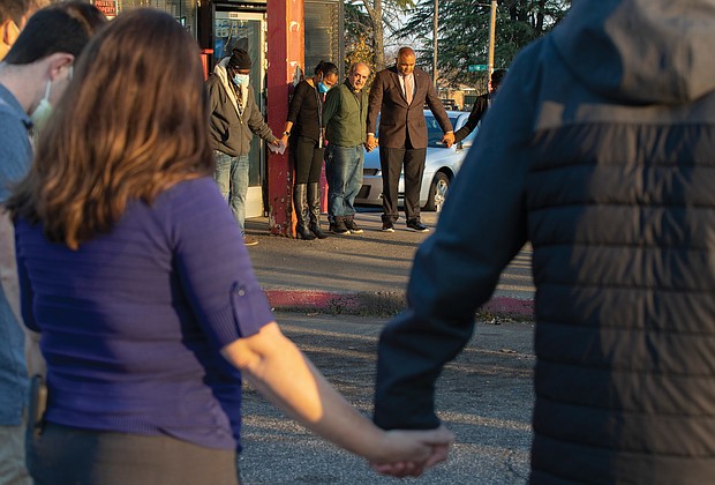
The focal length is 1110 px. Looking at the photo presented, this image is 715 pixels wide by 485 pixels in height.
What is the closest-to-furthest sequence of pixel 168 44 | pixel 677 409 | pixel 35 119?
1. pixel 677 409
2. pixel 168 44
3. pixel 35 119

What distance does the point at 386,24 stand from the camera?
49.6 metres

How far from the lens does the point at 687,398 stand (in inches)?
76.0

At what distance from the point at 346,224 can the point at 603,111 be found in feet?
38.8

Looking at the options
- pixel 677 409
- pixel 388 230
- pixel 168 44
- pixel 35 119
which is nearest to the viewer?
pixel 677 409

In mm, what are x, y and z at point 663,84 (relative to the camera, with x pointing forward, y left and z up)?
(1927, -530, 273)

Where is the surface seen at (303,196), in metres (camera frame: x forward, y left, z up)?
(12.82, 0.62, 0.52)

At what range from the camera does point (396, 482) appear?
16.9 feet

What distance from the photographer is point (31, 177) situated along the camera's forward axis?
2375 millimetres

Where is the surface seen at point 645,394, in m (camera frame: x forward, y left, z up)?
(1.95, -0.50, -0.27)

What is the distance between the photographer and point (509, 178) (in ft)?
6.93

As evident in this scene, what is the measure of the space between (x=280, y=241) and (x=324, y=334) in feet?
14.2

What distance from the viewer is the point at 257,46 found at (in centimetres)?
1441

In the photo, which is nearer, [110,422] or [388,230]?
[110,422]

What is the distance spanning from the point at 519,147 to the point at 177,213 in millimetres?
675

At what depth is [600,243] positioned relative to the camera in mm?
1979

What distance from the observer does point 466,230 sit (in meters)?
2.16

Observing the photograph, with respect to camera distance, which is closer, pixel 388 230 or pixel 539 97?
pixel 539 97

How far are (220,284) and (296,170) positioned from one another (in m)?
10.5

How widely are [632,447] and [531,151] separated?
1.86 feet

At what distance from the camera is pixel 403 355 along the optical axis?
7.33 feet

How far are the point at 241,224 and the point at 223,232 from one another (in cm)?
993
